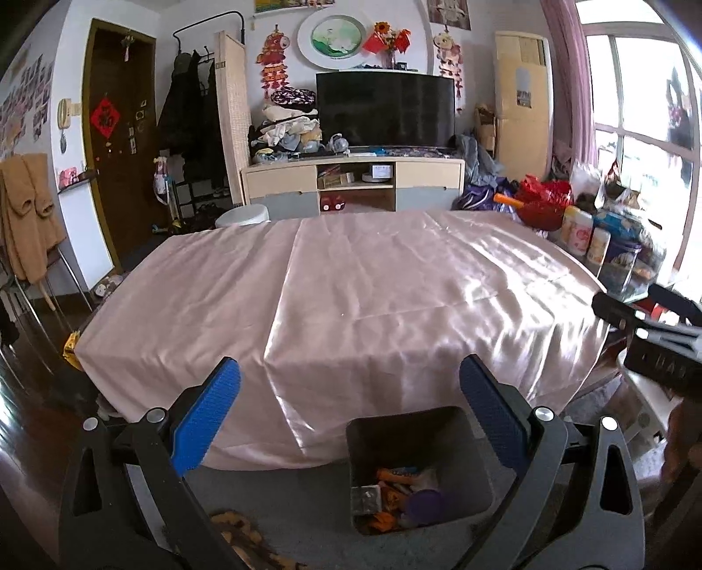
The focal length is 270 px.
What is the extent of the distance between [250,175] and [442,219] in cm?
133.4

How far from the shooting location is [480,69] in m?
1.569

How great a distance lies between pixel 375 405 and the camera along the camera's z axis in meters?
0.349

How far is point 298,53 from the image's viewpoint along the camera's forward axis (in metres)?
1.510

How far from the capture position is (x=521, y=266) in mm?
449

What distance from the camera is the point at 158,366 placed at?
280mm

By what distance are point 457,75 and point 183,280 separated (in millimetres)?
2411

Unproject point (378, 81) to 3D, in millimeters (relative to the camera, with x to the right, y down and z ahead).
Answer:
(202, -1493, 1595)

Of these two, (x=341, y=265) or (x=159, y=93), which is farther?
(x=159, y=93)

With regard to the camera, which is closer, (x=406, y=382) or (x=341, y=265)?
(x=406, y=382)

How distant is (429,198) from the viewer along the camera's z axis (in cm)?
168.0

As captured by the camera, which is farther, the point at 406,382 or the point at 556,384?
the point at 556,384

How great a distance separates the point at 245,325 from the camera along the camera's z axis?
0.339 meters

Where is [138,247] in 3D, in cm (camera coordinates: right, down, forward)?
(-186.2, -31.0, 180.8)

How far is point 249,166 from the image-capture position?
158.8cm

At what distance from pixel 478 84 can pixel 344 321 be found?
2.433 metres

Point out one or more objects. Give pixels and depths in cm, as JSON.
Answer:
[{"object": "dark grey square plastic bin", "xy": [417, 469], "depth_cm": 45.6}]

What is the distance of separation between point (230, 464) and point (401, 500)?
0.327 meters
